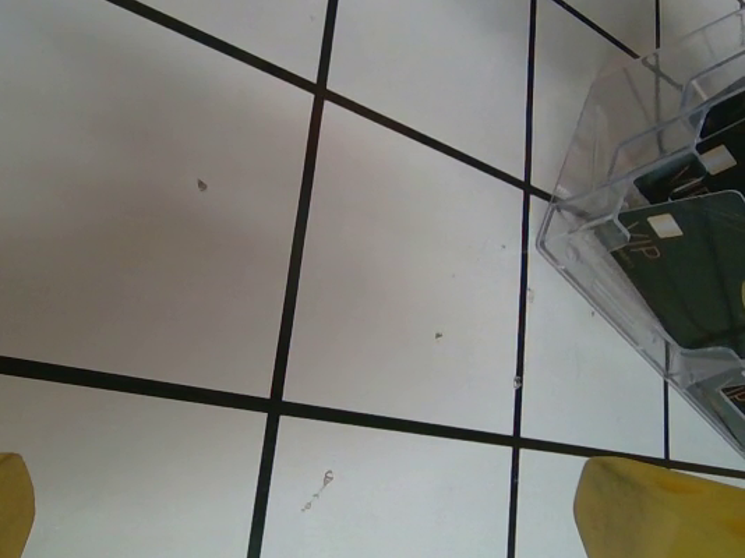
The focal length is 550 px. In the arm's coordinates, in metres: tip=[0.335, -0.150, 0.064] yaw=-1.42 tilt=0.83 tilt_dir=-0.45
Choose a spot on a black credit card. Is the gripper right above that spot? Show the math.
Black credit card: pixel (681, 258)
Spot straight below the gripper: (189, 452)
Gap right in the image ≈ 0.171 m
Gap up in the image ≈ 0.062 m
Image right, in the arm's axes = (cos(yaw), sin(yaw)) = (cos(-1.42), sin(-1.42)) = (0.150, -0.989)
Image up, in the arm's axes = (-sin(yaw), cos(yaw)) = (0.989, 0.150)
Move = gap right * image right + gap up * image up = 0.171 * (0.150, -0.989) + 0.062 * (0.989, 0.150) = (0.087, -0.160) m
Goal = tip + move = (0.335, -0.150) + (0.087, -0.160) = (0.422, -0.310) m
Length of the move = sqrt(0.087^2 + (-0.160)^2) = 0.182 m
Lined up (within 0.02 m)? 0.182 >= 0.02, so no
